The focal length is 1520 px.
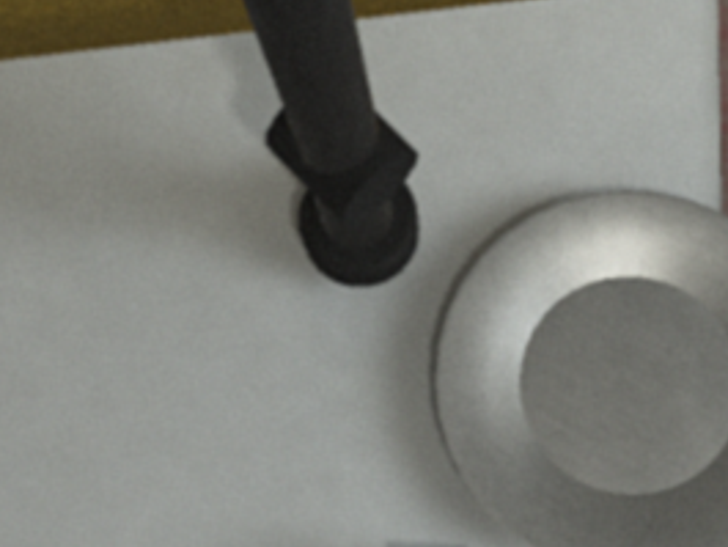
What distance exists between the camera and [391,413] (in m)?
0.865

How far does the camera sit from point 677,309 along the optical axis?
864mm

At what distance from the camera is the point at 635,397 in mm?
852

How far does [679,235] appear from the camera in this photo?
866 mm

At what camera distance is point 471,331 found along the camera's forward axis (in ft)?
2.813

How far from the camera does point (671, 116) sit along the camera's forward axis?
0.901 metres

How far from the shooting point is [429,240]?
891mm

